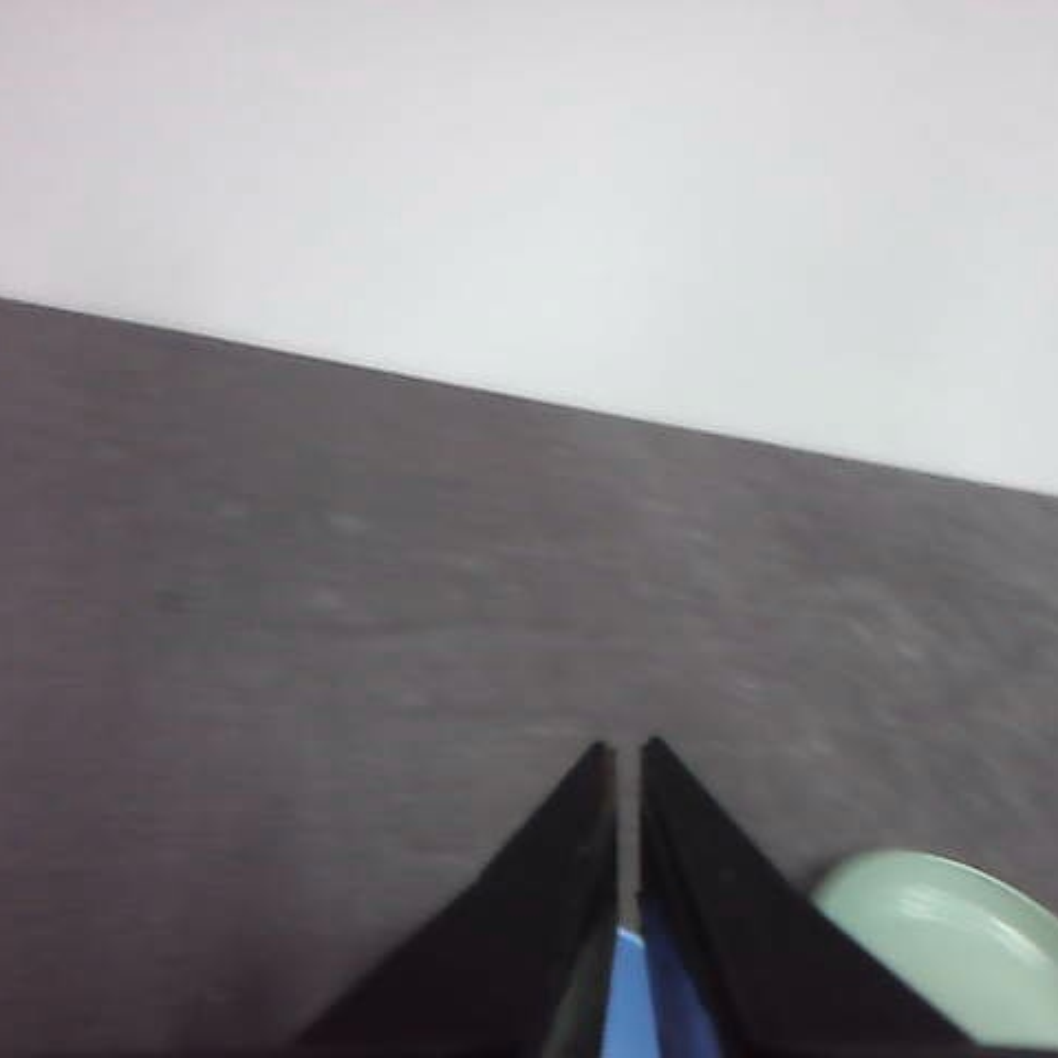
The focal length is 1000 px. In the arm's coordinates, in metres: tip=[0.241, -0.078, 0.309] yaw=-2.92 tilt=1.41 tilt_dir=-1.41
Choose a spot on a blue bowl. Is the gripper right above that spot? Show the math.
Blue bowl: at (631, 1003)
Going straight down, the gripper lands: below the picture
Offset right in the picture ~ 0.091 m
Offset up in the picture ~ 0.152 m
Picture right, in the arm's axes = (cos(yaw), sin(yaw)) = (cos(-2.92), sin(-2.92)) = (-0.976, -0.220)
Picture up, in the arm's axes = (-sin(yaw), cos(yaw)) = (0.220, -0.976)
Move = offset right * picture right + offset up * picture up = 0.091 * (-0.976, -0.220) + 0.152 * (0.220, -0.976) = (-0.055, -0.168) m
New position = tip + move = (0.241, -0.078) + (-0.055, -0.168) = (0.186, -0.246) m
Distance to move = sqrt((-0.055)**2 + (-0.168)**2) = 0.177 m
Lined up (within 0.02 m)? 0.177 >= 0.02, so no
